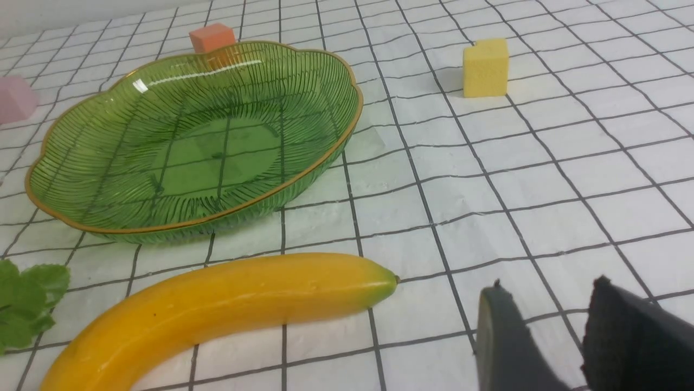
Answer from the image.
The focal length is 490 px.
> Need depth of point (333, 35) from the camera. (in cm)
55.3 cm
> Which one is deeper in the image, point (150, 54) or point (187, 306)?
point (150, 54)
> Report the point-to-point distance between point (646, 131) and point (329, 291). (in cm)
26.2 cm
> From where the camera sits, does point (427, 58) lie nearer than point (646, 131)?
no
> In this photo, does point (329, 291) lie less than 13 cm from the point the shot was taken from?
no
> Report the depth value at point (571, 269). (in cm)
27.5 cm
